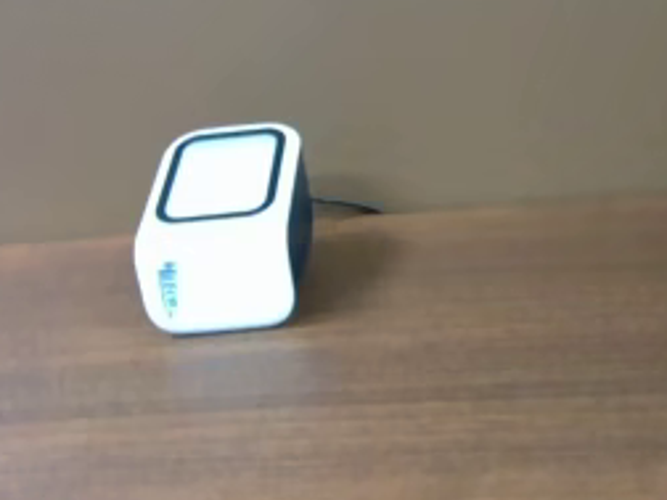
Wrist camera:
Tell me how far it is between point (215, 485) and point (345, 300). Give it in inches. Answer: Just about 6.4 in.
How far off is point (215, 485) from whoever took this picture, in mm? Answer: 404 mm, roughly.
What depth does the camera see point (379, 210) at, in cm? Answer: Approximately 64.8 cm.
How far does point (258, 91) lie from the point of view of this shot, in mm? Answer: That's 625 mm.
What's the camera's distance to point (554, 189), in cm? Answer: Close to 61.1 cm.
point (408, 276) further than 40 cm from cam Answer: yes
